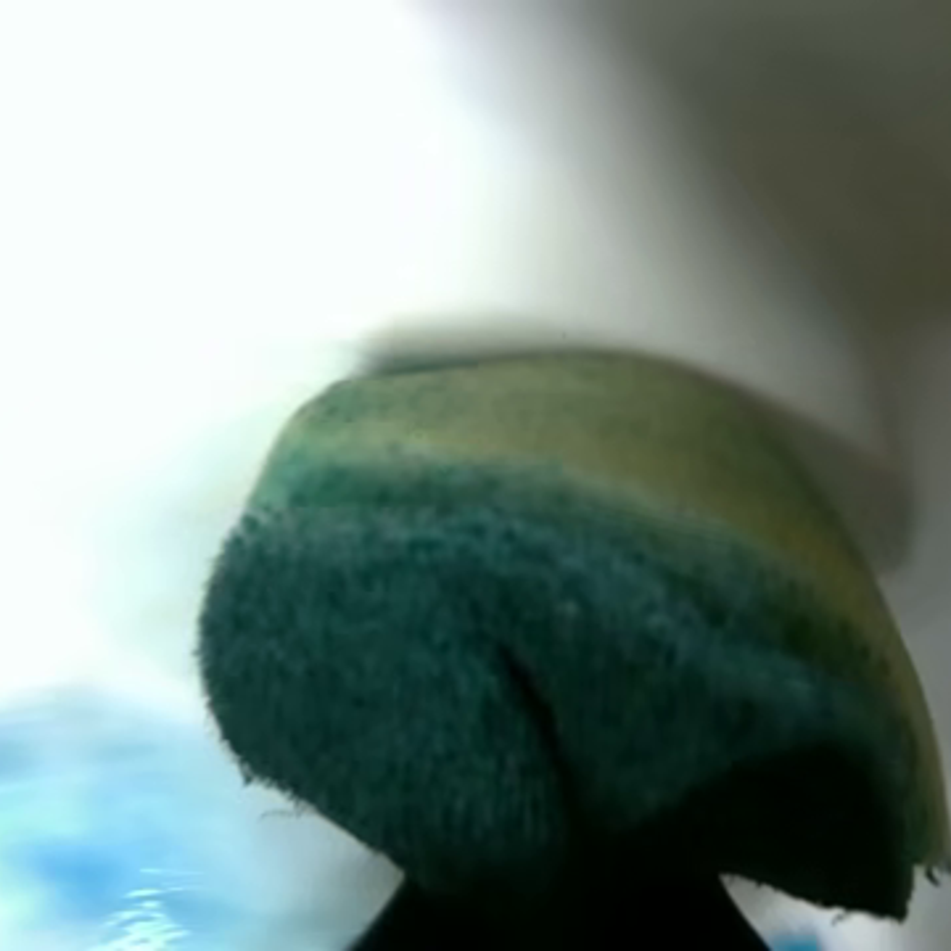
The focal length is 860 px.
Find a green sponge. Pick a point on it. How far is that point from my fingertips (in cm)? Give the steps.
Where the fingertips would meet: pixel (557, 781), depth ≈ 9.5 cm
Green sponge: pixel (553, 661), depth ≈ 6.5 cm
Ahead = object depth - fingertip depth = 6.5 - 9.5 = -3.0 cm
Right of the fingertips ≈ 0.0 cm
Down from the fingertips ≈ -2.0 cm
Distance = √(ahead² + right² + down²) = √((-3.0)² + 0.0² + (-2.0)²) = 3.6 cm
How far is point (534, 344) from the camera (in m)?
0.073
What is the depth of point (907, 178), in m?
0.071
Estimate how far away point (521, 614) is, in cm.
6.4
